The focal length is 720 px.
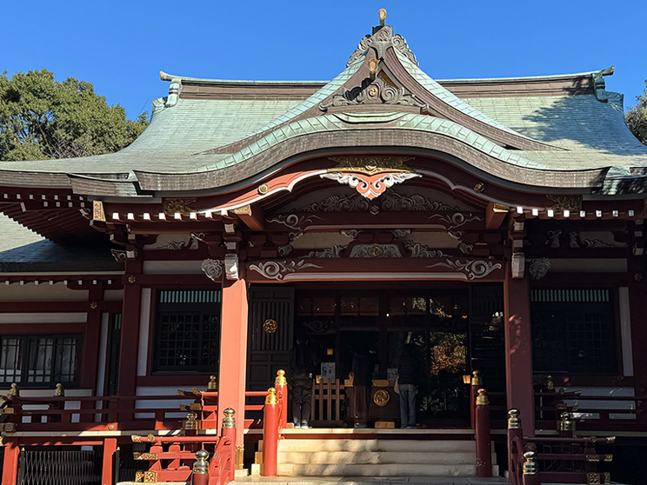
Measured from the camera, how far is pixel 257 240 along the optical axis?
11711 mm

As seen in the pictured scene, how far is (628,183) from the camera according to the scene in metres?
9.71

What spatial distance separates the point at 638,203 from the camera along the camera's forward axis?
9.98 metres

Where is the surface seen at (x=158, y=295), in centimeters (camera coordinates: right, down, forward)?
(-304, 100, 1359)

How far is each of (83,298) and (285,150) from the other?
7.20m

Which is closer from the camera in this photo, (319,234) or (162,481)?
(162,481)

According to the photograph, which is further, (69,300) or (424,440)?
(69,300)

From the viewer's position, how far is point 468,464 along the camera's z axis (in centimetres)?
1046

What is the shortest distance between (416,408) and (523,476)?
574 cm

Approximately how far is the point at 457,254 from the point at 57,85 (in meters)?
35.5

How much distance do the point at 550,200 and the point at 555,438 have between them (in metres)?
3.31

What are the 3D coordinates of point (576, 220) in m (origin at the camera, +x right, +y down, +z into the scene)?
(4.00, -0.35, 11.16)

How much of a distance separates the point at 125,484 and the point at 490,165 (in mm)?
6397

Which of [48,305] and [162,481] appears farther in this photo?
[48,305]

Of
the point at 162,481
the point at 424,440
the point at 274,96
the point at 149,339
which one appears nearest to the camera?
the point at 162,481

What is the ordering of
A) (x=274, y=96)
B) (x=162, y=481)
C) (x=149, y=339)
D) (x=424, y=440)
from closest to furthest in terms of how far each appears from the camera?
1. (x=162, y=481)
2. (x=424, y=440)
3. (x=149, y=339)
4. (x=274, y=96)

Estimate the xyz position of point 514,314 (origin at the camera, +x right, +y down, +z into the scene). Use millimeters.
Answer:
(2898, 1087, 10729)

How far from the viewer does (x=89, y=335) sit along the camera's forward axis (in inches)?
597

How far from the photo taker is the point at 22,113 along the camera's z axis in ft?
135

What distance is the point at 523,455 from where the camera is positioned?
343 inches

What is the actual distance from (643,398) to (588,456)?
308cm

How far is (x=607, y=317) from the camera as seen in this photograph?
12.6 meters

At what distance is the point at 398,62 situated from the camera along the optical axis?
12.2 meters
